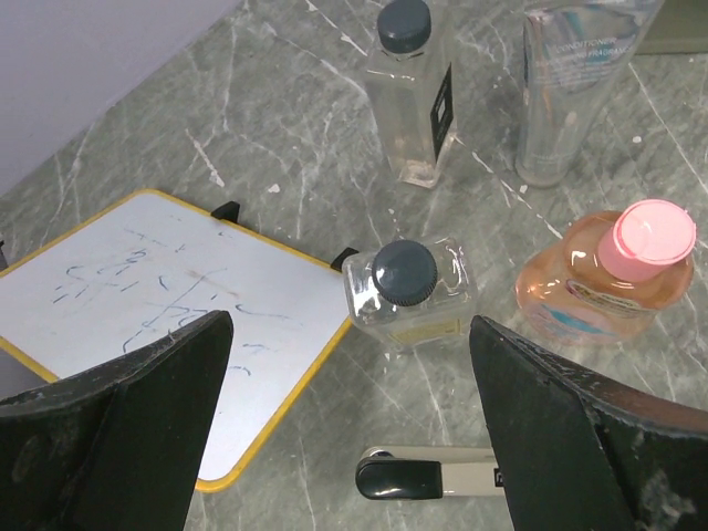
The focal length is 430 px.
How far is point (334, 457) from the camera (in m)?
0.387
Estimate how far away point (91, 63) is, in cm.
53.2
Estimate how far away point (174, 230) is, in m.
0.438
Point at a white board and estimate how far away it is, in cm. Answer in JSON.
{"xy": [156, 264], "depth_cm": 40.2}
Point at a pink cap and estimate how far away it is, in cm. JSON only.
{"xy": [653, 237], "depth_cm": 18.7}
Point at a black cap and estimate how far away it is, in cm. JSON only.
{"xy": [404, 273], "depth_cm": 23.3}
